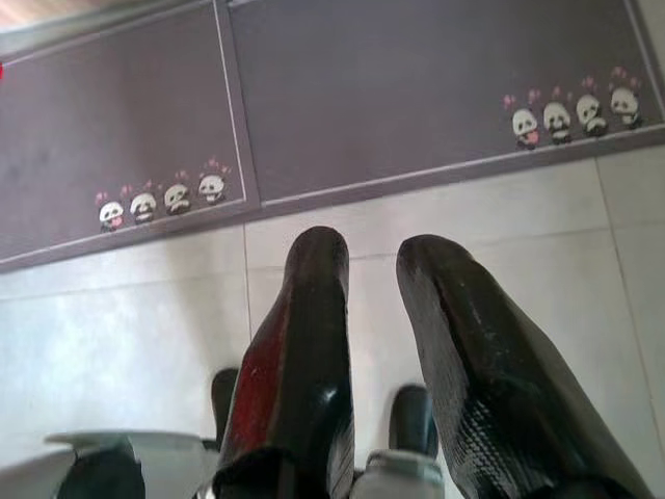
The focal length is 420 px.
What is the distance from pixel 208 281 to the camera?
2.339 ft

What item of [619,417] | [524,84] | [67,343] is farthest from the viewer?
[67,343]

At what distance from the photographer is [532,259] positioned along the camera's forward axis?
62.3 cm

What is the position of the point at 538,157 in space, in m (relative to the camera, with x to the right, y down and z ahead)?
(0.313, -0.134, 0.634)

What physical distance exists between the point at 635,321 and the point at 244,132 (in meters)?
0.67

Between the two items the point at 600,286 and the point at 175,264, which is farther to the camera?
the point at 175,264

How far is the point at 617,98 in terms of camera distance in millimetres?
627

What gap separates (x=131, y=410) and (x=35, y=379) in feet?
0.65

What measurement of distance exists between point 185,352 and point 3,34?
756mm

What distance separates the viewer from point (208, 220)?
72.1 centimetres

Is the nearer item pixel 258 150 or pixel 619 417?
pixel 619 417

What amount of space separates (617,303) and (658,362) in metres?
0.09

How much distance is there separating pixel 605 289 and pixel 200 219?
64.3 cm

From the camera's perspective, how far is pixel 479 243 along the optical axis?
63.8cm

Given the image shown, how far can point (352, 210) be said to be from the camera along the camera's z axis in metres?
0.68

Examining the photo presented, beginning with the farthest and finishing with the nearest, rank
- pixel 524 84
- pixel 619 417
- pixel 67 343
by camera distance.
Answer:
pixel 67 343 → pixel 524 84 → pixel 619 417

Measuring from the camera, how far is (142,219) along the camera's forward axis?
0.74 meters

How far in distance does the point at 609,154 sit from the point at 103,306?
33.94 inches

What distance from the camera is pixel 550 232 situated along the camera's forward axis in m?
0.62

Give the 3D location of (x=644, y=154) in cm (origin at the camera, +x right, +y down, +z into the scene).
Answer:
(45.8, -13.4, 61.2)

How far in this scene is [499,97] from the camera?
2.151ft

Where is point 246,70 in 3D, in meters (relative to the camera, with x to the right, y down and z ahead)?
(-0.152, -0.310, 0.740)
